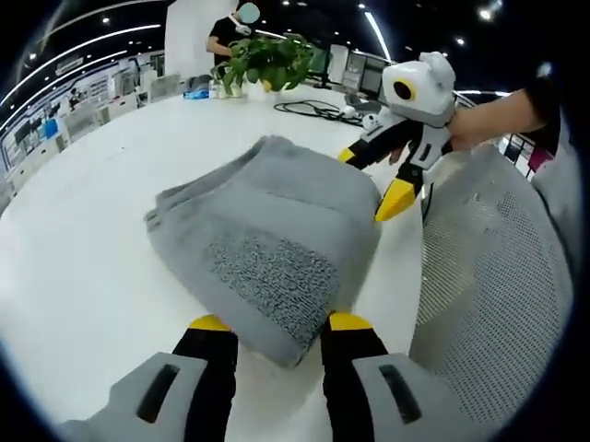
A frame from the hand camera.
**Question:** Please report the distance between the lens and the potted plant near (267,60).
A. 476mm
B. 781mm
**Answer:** A

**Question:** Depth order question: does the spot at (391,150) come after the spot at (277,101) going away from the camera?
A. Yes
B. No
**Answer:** B

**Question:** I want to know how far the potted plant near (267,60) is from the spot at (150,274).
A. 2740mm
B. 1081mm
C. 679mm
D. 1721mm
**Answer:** C

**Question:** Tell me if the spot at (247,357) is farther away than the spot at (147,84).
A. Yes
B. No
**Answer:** B

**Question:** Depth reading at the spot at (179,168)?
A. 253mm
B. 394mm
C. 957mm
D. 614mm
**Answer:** A

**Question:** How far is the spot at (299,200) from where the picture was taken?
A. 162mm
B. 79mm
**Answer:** A

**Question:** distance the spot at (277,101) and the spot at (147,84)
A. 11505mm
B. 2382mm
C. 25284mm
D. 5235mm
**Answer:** B

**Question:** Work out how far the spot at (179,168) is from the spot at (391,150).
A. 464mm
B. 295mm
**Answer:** B

